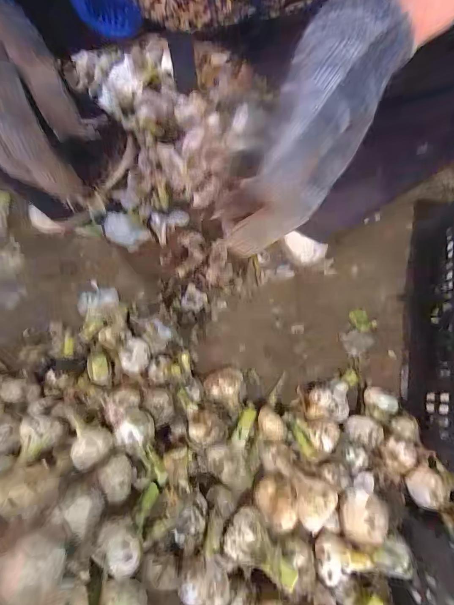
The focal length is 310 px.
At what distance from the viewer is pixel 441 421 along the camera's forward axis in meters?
0.452

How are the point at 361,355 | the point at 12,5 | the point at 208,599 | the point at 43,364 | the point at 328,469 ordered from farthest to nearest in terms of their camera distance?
the point at 361,355, the point at 43,364, the point at 328,469, the point at 208,599, the point at 12,5

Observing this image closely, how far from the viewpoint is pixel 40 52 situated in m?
0.205

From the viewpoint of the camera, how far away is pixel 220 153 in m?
0.582

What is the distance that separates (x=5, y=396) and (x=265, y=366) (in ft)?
1.312

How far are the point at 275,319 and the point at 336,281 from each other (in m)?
0.141

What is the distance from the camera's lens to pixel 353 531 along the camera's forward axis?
14.74 inches

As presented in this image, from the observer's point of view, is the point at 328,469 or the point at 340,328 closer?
the point at 328,469

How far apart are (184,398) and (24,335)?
31.0 centimetres

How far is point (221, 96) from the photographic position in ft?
1.889

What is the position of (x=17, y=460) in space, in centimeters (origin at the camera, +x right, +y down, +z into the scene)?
(-25.6, 19.3, 37.8)

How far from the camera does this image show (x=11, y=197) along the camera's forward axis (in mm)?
588

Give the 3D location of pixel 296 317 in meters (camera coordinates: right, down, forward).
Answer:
(0.127, 0.028, 0.567)

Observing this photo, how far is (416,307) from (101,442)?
1.848ft

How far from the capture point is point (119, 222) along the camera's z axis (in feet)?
1.900

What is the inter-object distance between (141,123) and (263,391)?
20.35 inches

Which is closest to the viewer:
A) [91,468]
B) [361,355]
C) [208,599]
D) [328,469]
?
[208,599]

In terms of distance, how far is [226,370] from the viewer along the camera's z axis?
49.0cm

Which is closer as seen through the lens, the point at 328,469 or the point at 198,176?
the point at 328,469

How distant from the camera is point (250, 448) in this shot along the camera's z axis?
0.466 meters

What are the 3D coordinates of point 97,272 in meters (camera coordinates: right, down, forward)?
(-0.239, -0.056, 0.573)

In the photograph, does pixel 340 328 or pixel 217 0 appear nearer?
pixel 217 0

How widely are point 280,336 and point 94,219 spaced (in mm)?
403
